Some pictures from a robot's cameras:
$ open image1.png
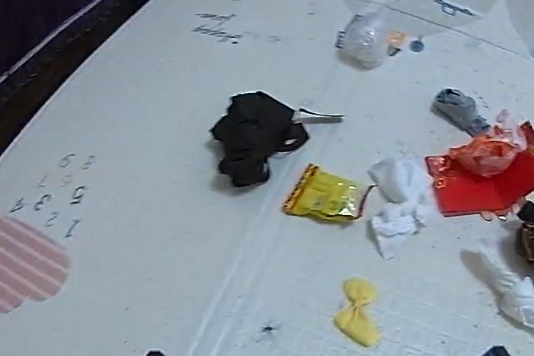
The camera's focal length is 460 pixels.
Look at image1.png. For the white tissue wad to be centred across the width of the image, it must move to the left.
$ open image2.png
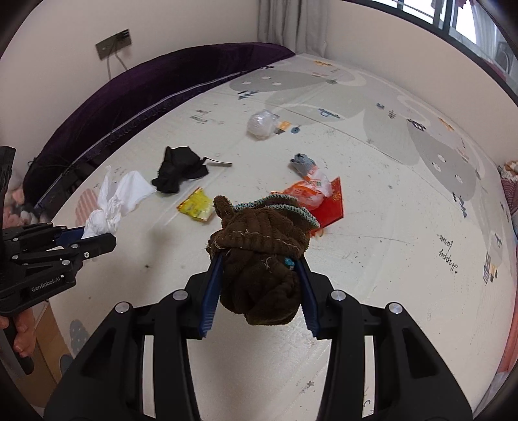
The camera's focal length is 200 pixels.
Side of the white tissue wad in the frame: left.
